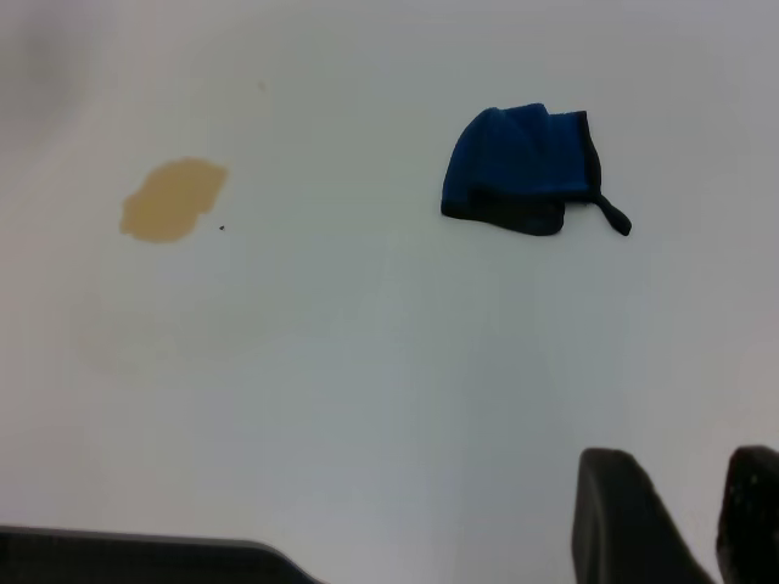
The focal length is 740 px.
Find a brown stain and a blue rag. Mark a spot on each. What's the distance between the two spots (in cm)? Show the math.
Brown stain: at (179, 191), depth ~ 62.8 cm
Blue rag: at (526, 161), depth ~ 61.2 cm
Gap across the image ~ 29.1 cm
Depth gap = 62.8 - 61.2 = 1.6 cm
Distance = sqrt(gap across the image**2 + depth gap**2) = sqrt(29.1**2 + 1.6**2) = 29.1 cm
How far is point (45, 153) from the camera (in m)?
0.656
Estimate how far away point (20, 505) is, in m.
0.487
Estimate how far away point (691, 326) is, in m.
0.541
